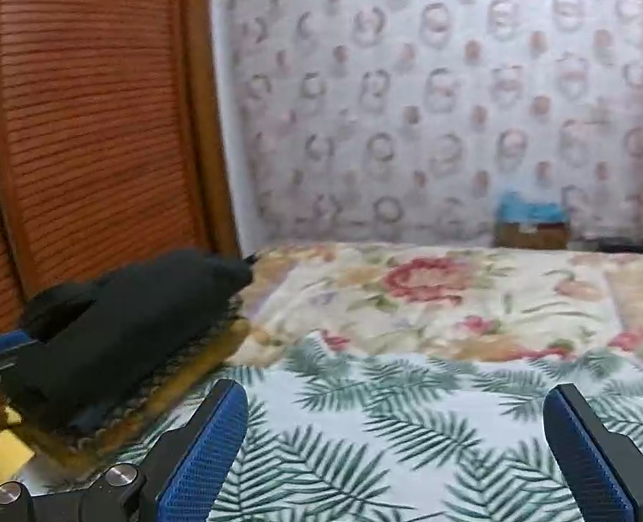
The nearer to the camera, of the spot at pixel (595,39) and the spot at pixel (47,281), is the spot at pixel (47,281).
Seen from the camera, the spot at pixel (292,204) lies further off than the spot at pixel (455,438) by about 80.2 in.
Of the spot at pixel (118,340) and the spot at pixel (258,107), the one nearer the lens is the spot at pixel (118,340).
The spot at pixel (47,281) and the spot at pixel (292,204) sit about 63.4 in from each other.
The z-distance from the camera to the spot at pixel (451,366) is 32.7 in.
